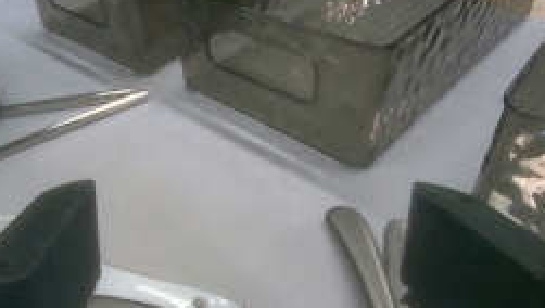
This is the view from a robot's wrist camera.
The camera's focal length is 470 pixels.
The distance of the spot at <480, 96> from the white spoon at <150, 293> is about 25 centimetres.
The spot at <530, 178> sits 20 centimetres from the camera.
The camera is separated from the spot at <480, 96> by 33 centimetres.
